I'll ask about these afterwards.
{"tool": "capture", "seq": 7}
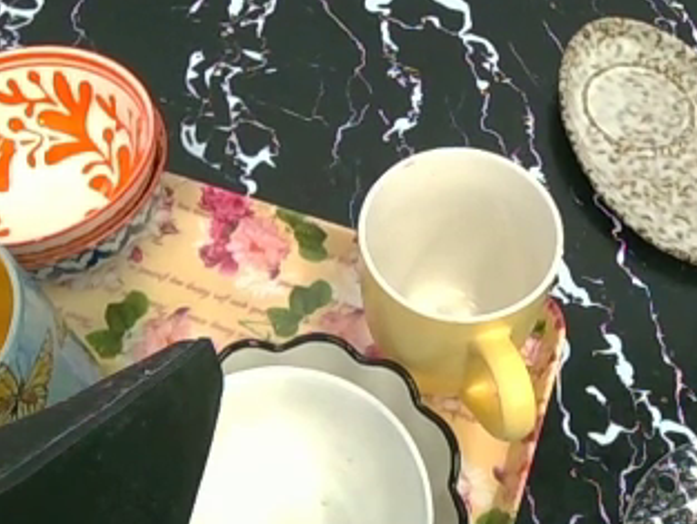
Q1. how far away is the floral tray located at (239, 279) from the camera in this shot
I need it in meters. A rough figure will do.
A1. 0.45 metres

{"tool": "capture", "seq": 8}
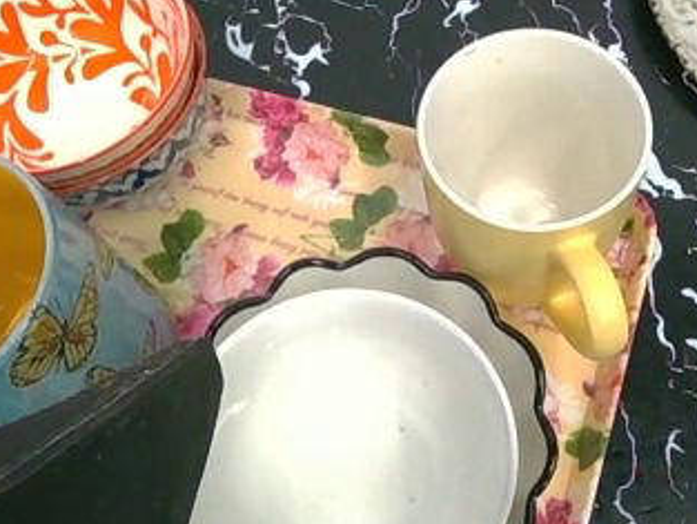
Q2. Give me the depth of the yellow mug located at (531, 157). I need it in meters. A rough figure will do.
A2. 0.36 metres

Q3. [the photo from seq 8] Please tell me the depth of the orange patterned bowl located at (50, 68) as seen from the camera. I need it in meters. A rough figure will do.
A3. 0.42 metres

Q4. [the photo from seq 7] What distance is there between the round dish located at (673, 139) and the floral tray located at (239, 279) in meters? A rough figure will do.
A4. 0.25 metres

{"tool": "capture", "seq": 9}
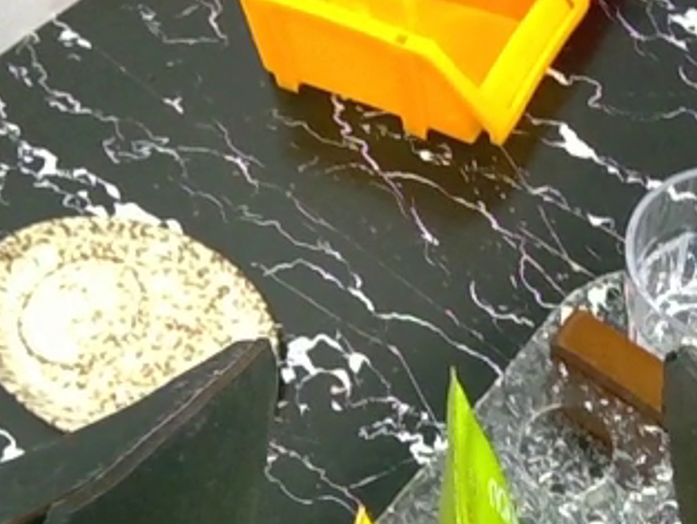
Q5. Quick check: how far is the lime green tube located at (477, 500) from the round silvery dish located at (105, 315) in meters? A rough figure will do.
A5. 0.28 metres

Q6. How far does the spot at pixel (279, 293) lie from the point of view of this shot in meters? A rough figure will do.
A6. 0.47 metres

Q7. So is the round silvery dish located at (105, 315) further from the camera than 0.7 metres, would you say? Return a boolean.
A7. false

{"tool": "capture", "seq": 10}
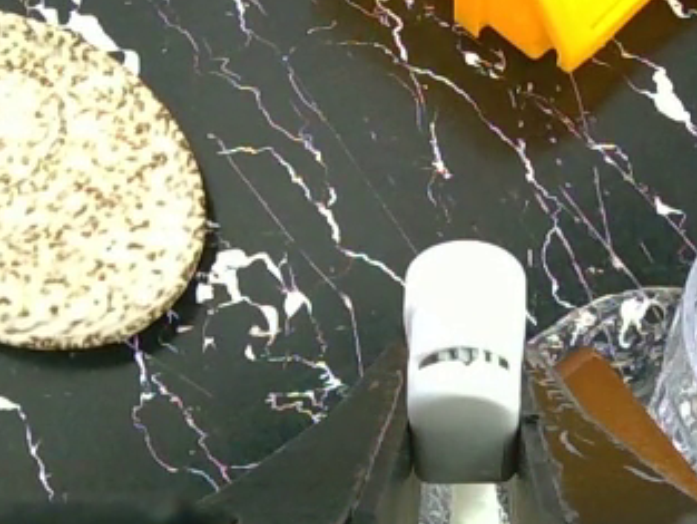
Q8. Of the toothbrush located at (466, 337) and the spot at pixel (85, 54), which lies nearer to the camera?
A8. the toothbrush located at (466, 337)

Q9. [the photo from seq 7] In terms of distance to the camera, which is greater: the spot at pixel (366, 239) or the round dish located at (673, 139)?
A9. the round dish located at (673, 139)

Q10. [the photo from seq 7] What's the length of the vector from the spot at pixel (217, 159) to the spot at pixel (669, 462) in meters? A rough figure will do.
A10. 0.29 metres

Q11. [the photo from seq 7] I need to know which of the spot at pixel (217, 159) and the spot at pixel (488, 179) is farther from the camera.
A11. the spot at pixel (217, 159)

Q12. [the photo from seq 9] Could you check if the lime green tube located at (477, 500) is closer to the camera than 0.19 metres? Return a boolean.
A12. false

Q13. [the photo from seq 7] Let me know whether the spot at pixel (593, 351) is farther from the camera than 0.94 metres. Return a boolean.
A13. false

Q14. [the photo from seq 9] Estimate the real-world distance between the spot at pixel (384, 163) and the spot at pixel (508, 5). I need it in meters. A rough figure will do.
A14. 0.13 metres

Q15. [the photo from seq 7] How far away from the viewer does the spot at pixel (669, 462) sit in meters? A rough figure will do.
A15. 0.39 metres

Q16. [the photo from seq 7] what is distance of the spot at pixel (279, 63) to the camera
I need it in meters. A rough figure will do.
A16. 0.52 metres

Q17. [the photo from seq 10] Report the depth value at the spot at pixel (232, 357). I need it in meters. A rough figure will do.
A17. 0.32 metres

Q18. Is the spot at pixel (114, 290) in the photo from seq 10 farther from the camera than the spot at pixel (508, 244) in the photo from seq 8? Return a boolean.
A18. true

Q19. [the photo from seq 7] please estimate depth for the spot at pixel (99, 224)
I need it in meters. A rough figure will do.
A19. 0.39 metres

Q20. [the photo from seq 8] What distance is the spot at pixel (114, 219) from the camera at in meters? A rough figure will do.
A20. 0.42 metres

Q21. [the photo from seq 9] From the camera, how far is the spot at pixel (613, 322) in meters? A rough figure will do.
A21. 0.42 metres

